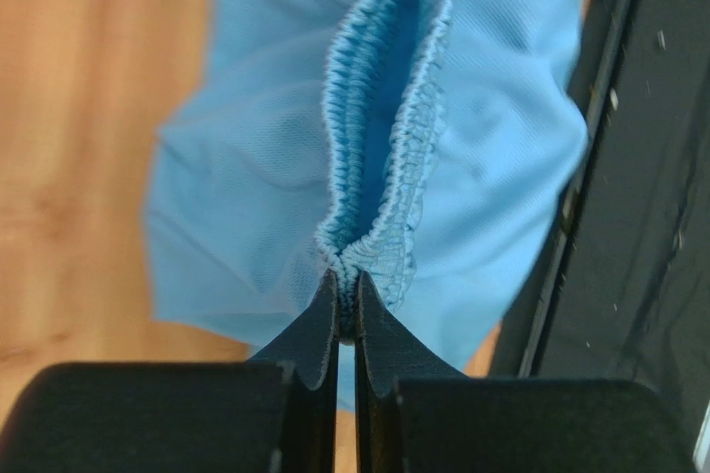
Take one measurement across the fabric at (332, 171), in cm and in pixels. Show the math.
Physical span ~ 24.0 cm
Opposite edges: (152, 171), (572, 171)
Span in pixels = 572 - 152 = 420 px
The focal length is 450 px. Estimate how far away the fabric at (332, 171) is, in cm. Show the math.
Distance = focal length * physical span / span in pixels = 450 * 24.0 / 420 = 25.7 cm
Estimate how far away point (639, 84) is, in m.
0.269
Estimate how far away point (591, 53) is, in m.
0.272
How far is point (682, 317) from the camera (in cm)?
28.4
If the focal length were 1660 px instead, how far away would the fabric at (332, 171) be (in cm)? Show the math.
Distance = focal length * physical span / span in pixels = 1660 * 24.0 / 420 = 94.9 cm
